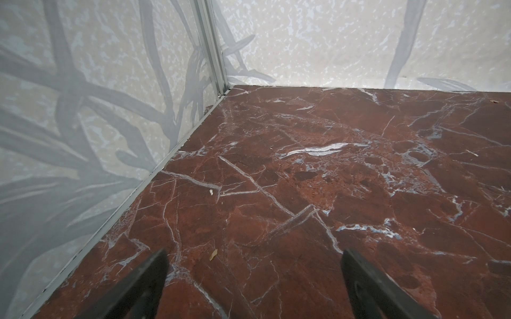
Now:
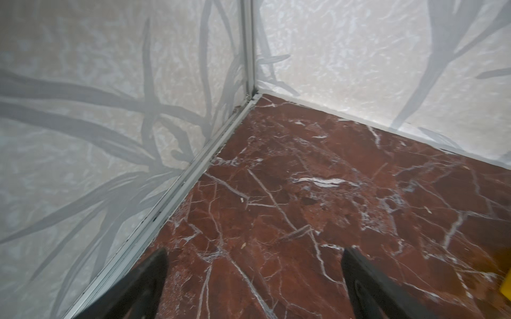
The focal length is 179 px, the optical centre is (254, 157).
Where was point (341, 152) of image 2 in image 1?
[335, 117]
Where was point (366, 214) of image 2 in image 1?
[390, 174]
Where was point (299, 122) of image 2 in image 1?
[278, 100]
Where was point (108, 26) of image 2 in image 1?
out of view
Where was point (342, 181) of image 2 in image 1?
[344, 144]
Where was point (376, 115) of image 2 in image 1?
[365, 78]
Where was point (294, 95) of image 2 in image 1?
[270, 82]
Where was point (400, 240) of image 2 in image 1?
[453, 198]
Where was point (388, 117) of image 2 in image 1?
[379, 76]
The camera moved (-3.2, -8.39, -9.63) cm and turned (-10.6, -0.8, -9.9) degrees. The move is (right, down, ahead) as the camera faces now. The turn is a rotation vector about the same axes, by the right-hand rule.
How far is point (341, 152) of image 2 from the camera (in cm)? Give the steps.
Match in image 1: (335, 117)
Lens distortion: small
Without the rotation = (335, 117) rotated by (10.6, 0.8, 9.9) degrees = (351, 96)
Shift in y = 96 - 152 = -56 px
Pixels from centre = 96 - 157 = -61 px
Depth = (focal length * move down - pixels from centre * move ahead) / shift = (179 * (-8.39) - (-61) * (-9.63)) / (-56) = (-1501.81 - 587.43) / (-56) = -2089.24 / (-56) = 37.3 cm
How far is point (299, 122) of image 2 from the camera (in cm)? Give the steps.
Match in image 1: (278, 100)
Lens distortion: small
Without the rotation = (278, 100) rotated by (10.6, 0.8, 9.9) degrees = (296, 67)
Shift in y = 67 - 122 = -55 px
Pixels from centre = 67 - 157 = -90 px
Depth = (focal length * move down - pixels from centre * move ahead) / shift = (179 * (-8.39) - (-90) * (-9.63)) / (-55) = (-1501.81 - 866.7) / (-55) = -2368.51 / (-55) = 43.1 cm
